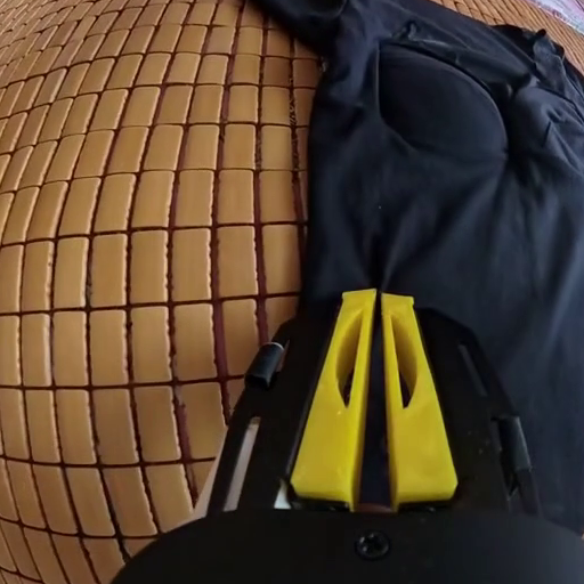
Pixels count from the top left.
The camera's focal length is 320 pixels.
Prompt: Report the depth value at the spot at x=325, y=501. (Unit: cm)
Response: Maybe 6.0 cm.

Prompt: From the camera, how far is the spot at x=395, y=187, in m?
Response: Around 0.205 m.

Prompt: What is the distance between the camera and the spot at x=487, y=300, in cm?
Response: I'd estimate 19.4 cm.

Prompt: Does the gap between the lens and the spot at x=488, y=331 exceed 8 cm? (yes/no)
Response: Yes.

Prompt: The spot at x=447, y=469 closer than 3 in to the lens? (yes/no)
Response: Yes.

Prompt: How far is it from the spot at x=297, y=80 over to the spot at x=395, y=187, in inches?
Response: About 5.1 in apart.

